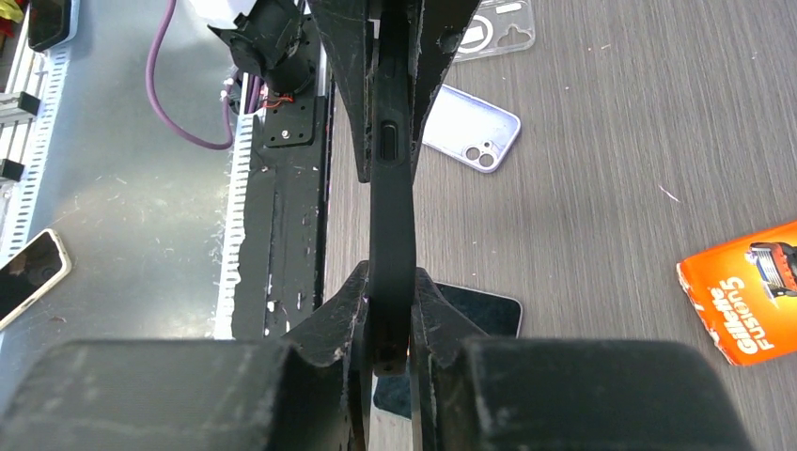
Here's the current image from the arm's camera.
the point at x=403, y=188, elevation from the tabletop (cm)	33.4
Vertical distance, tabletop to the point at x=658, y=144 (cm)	0.0
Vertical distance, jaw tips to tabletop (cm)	29.9
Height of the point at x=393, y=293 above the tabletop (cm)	33.5
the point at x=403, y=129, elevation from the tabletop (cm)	32.8
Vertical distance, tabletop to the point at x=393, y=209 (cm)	33.6
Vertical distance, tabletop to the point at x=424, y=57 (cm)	31.7
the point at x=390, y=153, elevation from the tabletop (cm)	33.0
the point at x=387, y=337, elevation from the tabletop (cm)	32.8
